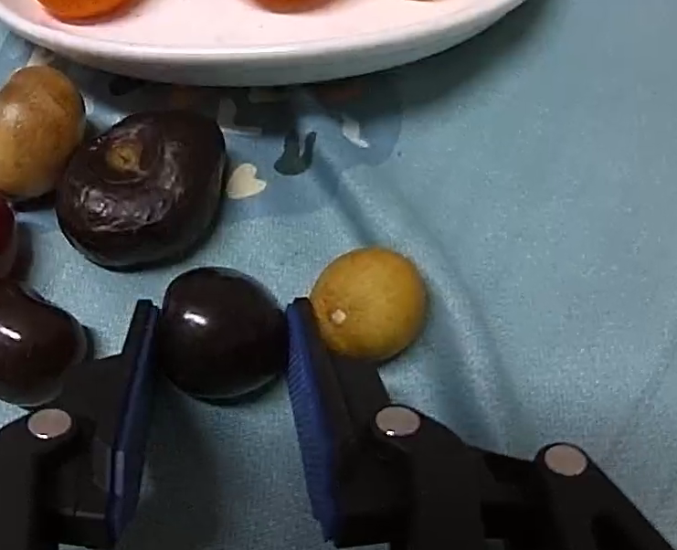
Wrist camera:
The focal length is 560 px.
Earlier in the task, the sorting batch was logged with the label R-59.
Determine whether the tabletop at (x=642, y=217) is positioned at a distance of less than 10 inches from the camera.
=> Yep.
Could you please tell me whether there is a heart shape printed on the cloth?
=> Yes, there is.
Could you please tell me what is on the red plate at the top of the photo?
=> The plate is actually white, and it has orange items on it.
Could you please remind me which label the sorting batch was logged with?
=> R-59
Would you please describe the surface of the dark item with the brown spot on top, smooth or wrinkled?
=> Wrinkled
